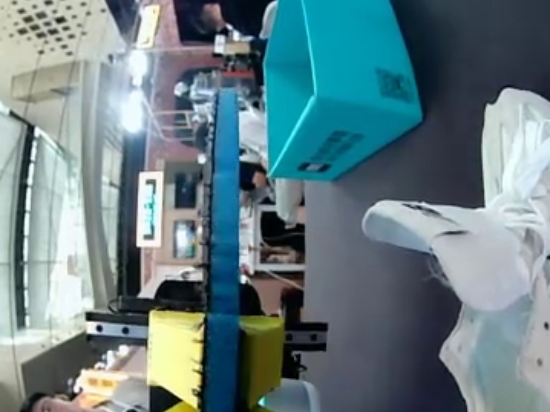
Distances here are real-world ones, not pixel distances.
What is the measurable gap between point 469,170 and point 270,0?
1.864 metres

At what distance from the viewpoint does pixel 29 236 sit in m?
4.629

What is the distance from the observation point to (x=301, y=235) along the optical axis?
2783 millimetres

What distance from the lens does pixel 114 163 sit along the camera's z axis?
20.408ft

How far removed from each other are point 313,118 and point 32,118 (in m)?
6.665

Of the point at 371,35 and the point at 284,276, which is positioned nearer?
the point at 371,35

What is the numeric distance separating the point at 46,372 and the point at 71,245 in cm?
262.4

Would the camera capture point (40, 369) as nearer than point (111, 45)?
Yes

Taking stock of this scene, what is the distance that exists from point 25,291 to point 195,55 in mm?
5600

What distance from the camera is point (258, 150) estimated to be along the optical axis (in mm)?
2420

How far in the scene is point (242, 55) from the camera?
477.3 cm

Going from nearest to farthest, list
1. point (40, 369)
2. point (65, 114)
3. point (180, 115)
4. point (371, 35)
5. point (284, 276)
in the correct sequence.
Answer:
point (371, 35) < point (284, 276) < point (40, 369) < point (65, 114) < point (180, 115)

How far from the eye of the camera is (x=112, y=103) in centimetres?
583.6

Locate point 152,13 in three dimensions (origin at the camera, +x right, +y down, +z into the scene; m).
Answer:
(-2.121, -3.946, 5.222)

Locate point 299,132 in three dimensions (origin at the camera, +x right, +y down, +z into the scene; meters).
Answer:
(0.035, -0.102, 0.438)

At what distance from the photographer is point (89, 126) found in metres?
5.284

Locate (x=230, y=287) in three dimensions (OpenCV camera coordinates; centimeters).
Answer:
(-1.1, 2.0, 7.9)

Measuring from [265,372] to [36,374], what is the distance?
632.6 cm

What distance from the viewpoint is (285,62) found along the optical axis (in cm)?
71.7

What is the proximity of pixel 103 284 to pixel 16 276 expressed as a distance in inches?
75.75

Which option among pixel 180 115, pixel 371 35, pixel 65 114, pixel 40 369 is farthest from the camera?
pixel 180 115

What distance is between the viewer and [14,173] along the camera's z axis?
14.808ft
